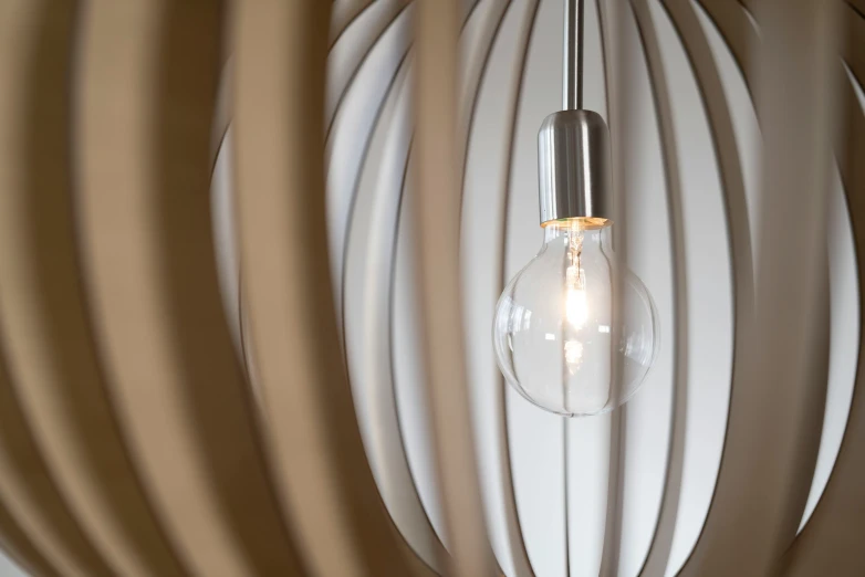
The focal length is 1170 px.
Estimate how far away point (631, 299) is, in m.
0.68
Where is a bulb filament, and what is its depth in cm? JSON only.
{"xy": [574, 300], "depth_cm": 67.8}
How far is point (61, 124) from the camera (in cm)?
73.8
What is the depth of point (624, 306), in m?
0.67
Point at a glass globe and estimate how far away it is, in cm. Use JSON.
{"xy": [575, 325], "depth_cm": 67.4}
